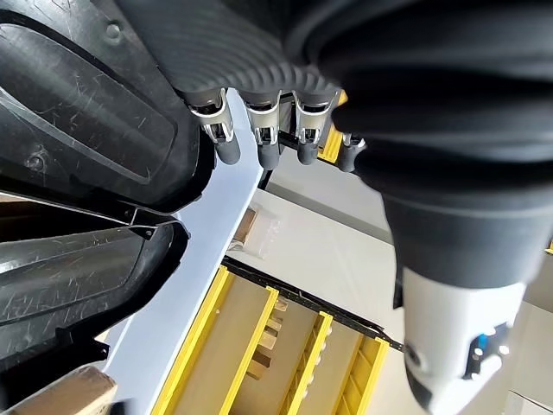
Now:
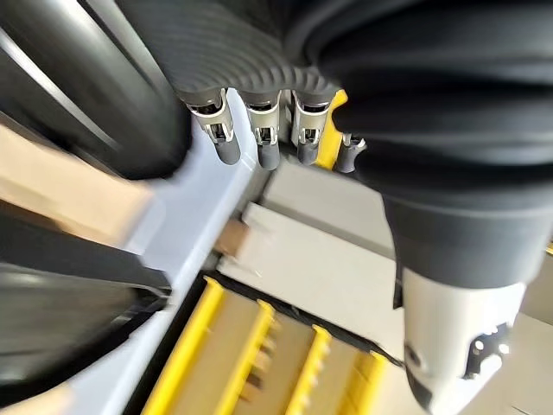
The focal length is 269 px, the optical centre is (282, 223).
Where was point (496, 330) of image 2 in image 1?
on the gripper
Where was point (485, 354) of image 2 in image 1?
on the gripper
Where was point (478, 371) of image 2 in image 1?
on the gripper
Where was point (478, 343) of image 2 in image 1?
on the gripper
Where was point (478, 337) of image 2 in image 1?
on the gripper
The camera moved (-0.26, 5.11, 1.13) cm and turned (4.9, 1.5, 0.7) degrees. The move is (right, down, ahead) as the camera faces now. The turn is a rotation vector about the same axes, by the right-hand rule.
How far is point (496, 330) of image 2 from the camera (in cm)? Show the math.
In image 1: it moves with the camera, so can't triangulate
Estimated depth ≈ 7.9 cm
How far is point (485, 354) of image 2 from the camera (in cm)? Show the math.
In image 1: it moves with the camera, so can't triangulate
Estimated depth ≈ 8.4 cm
